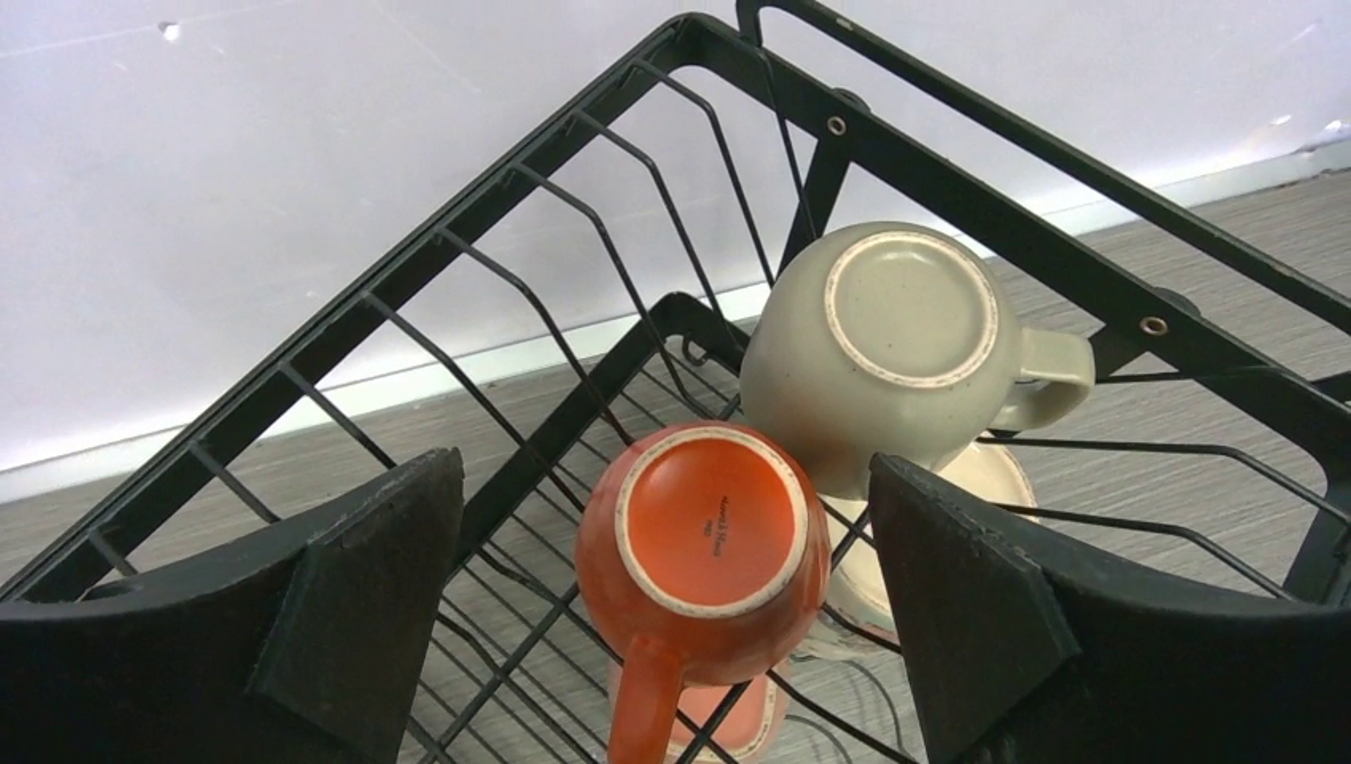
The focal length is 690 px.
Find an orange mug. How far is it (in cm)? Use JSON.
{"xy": [701, 537], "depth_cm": 13.5}
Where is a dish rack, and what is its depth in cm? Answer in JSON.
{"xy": [513, 709], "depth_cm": 33.8}
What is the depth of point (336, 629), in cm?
9.4
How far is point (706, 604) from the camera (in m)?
0.130
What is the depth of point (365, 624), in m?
0.103
